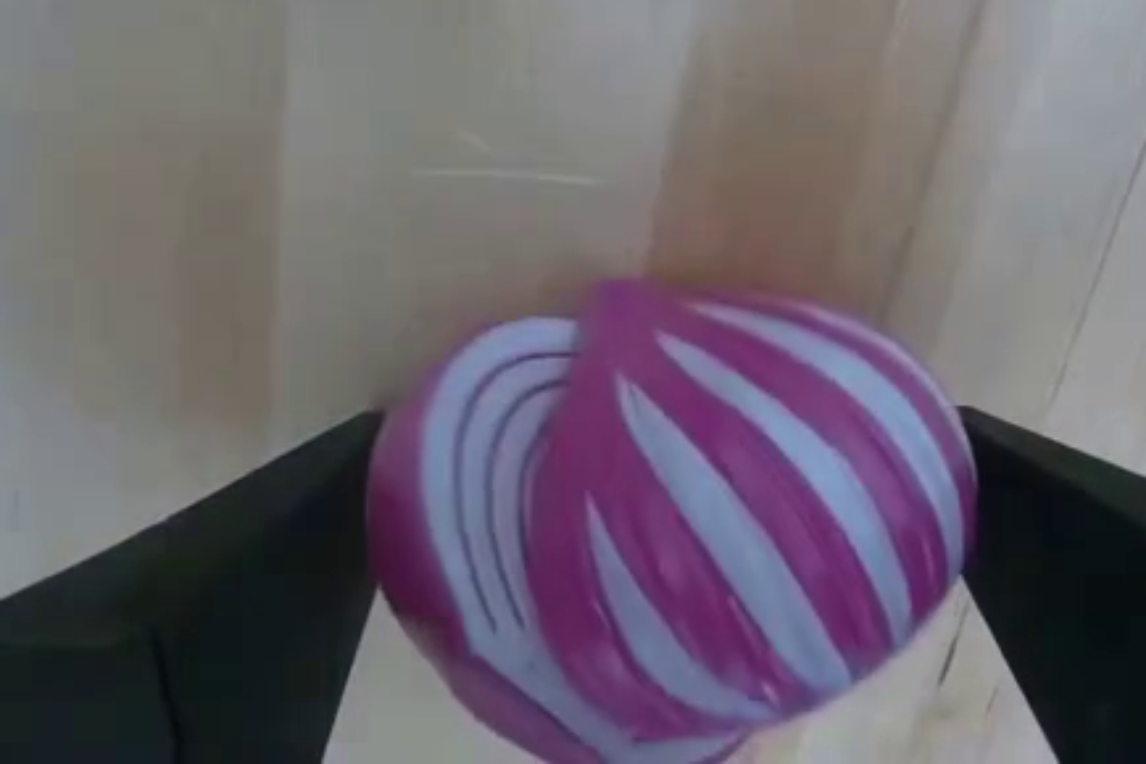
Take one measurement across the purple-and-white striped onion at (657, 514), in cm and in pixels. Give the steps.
Actual size ≈ 5.9 cm
Opposite edges: (416, 643), (926, 372)
Size in pixels = √((926 - 416)² + (643 - 372)²) = 578 px
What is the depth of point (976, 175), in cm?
10.9
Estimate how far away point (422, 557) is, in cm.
8.3
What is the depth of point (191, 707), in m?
0.062
